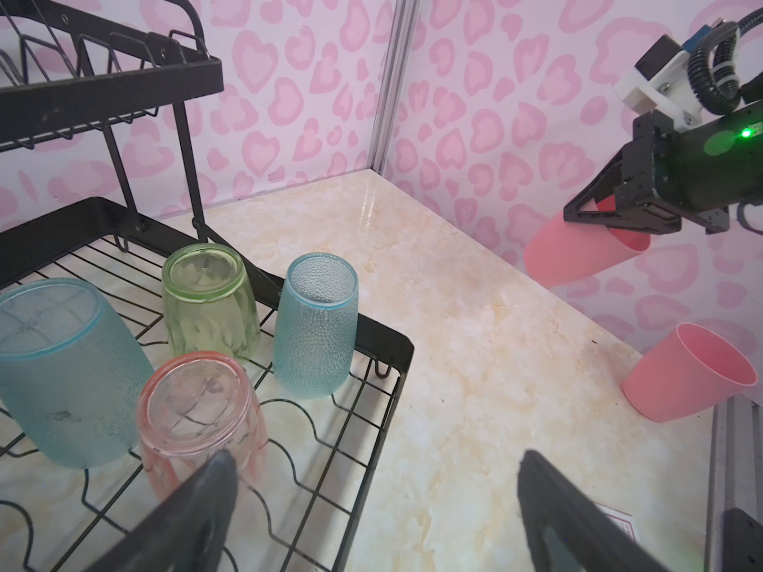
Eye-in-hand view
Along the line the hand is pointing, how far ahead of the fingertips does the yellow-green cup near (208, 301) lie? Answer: about 15.7 centimeters
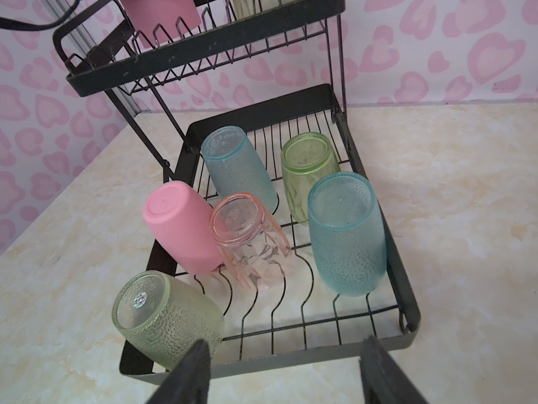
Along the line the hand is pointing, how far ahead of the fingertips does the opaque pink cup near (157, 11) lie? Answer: about 25.9 centimeters
